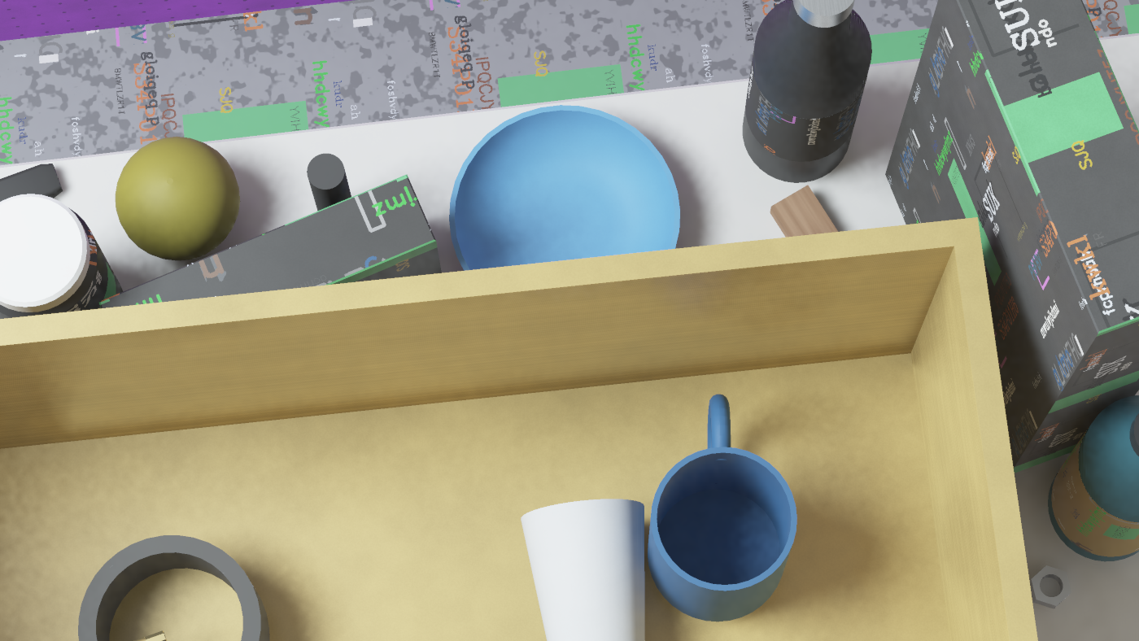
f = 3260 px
Give me the depth of the nut at (1058, 577). [m]
Answer: 1.7
Give me the depth of the jar at (49, 259). [m]
Answer: 1.6
Give me the depth of the mug at (720, 527). [m]
Answer: 1.7
Give me the depth of the point at (185, 617). [m]
Answer: 1.7
Give me the depth of the point at (475, 321). [m]
Answer: 1.6
Give me the depth of the ball at (177, 198). [m]
Answer: 1.7
How far are the nut at (1058, 577) and the jar at (49, 259) from each other? [m]
Answer: 0.6
Find the depth of the point at (264, 536). [m]
Answer: 1.7
